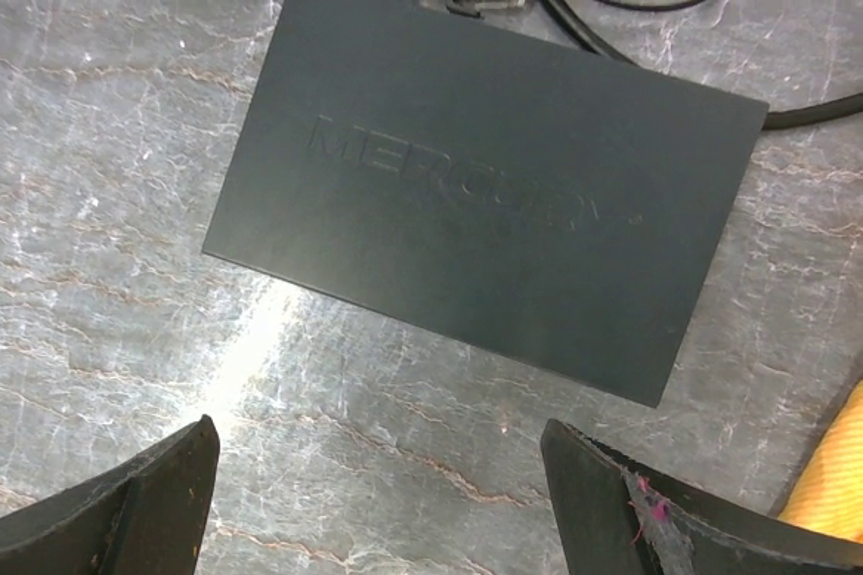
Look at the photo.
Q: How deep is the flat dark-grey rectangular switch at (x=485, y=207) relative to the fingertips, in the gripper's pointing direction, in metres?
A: About 0.075 m.
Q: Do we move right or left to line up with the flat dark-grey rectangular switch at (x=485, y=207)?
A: Right, I think.
